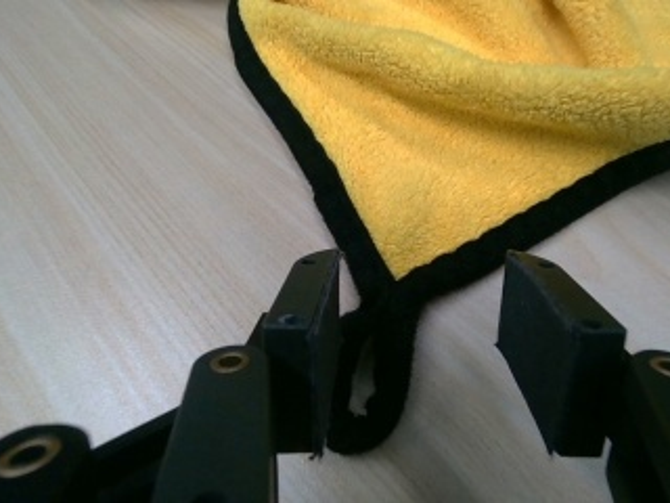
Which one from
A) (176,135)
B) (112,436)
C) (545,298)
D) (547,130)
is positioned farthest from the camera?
(176,135)

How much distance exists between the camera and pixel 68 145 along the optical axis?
6.91 inches

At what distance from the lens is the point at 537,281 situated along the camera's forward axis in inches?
3.13

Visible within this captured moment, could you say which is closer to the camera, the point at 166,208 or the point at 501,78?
the point at 501,78

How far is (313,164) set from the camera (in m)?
0.155

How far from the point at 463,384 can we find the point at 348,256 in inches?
1.92

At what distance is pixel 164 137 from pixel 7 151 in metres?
0.058

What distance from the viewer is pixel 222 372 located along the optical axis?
2.67 inches

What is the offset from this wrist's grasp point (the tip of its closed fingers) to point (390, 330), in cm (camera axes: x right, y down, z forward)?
(-0.4, 1.5, 1.2)

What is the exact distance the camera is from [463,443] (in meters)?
0.108

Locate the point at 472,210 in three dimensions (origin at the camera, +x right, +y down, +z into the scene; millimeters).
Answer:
(43, -13, 139)

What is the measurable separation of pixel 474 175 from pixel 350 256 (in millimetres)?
50

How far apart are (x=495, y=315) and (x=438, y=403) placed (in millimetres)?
29

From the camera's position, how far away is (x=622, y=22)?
152mm

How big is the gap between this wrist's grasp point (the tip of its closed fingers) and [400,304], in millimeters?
18

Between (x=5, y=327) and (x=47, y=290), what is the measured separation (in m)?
0.014

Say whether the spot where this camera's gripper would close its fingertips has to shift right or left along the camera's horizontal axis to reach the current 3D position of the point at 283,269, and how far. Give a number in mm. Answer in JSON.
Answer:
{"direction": "left", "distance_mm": 34}

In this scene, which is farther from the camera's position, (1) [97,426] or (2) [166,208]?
(2) [166,208]

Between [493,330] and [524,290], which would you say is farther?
[493,330]

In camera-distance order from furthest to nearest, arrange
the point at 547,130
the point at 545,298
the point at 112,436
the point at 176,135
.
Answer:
the point at 176,135, the point at 547,130, the point at 112,436, the point at 545,298

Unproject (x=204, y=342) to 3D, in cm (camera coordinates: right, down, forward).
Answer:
(-3.6, 2.5, 13.0)

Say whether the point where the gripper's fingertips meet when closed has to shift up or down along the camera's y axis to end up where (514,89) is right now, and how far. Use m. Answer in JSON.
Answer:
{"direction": "up", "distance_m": 0.055}

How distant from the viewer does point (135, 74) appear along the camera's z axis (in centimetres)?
19.2

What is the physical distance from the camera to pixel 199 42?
198mm

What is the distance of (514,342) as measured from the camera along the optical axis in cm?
8.8

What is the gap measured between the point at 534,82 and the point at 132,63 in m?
0.159

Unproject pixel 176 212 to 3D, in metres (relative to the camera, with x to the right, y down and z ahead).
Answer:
(-0.051, -0.013, 0.154)
